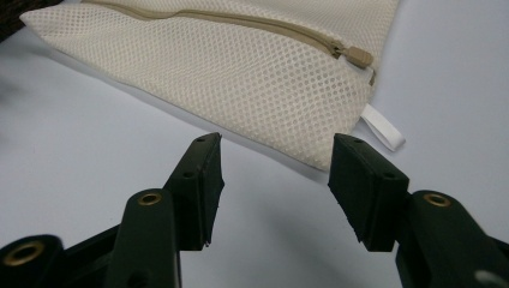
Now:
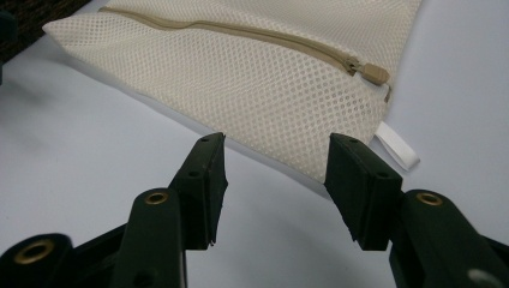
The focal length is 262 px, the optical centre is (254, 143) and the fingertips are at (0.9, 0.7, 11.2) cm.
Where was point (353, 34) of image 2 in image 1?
[338, 18]
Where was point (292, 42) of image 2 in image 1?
[277, 27]
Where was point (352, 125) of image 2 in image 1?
[338, 106]
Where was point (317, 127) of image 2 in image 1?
[303, 109]
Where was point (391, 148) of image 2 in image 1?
[377, 129]
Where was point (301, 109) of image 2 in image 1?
[287, 92]
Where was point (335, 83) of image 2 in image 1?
[320, 65]
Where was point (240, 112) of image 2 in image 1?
[226, 96]
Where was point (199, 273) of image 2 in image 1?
[194, 272]
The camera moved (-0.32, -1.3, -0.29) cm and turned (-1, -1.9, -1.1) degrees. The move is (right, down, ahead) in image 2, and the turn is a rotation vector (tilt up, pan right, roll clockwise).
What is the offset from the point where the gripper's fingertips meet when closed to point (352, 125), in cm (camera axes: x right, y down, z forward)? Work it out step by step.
In image 1: (338, 106)
Lens distortion: small
With the camera's turn undone = (338, 106) rotated by (1, 1.9, 1.1) degrees = (349, 103)
Disparity in y = 103 − 125 = -22 px
Pixels from centre = 103 − 143 = -40 px
Depth = (focal length × move down − pixels from centre × move ahead) ÷ disparity = (262 × (-1.3) − (-40) × (-0.29)) ÷ (-22) = (-340.6 − 11.6) ÷ (-22) = -352.2 ÷ (-22) = 16.0 cm
Right of the camera = (x − centre x) × depth ÷ focal length = (352 − 254) × 16.0 ÷ 262 = 6.0 cm
Down from the camera = (y − centre y) × depth ÷ focal length = (125 − 143) × 16.0 ÷ 262 = -1.1 cm
From the fingertips = (right, down, depth) − fingertips = (6.0, -1.1, 16.0) − (0.9, 0.7, 11.2) = (5.1, -1.8, 4.8) cm
Between the fingers? no
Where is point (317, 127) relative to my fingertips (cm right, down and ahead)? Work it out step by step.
In image 1: (303, 109)
Lens distortion: small
With the camera's turn undone = (303, 109) rotated by (1, 1.9, 1.1) degrees = (313, 105)
Disparity in y = 105 − 127 = -22 px
Pixels from centre = 105 − 143 = -38 px
Depth = (focal length × move down − pixels from centre × move ahead) ÷ disparity = (262 × (-1.3) − (-38) × (-0.29)) ÷ (-22) = (-340.6 − 11.02) ÷ (-22) = -351.62 ÷ (-22) = 16.0 cm
Right of the camera = (x − centre x) × depth ÷ focal length = (317 − 254) × 16.0 ÷ 262 = 3.8 cm
Down from the camera = (y − centre y) × depth ÷ focal length = (127 − 143) × 16.0 ÷ 262 = -1.0 cm
From the fingertips = (right, down, depth) − fingertips = (3.8, -1.0, 16.0) − (0.9, 0.7, 11.2) = (2.9, -1.7, 4.8) cm
Between the fingers? no
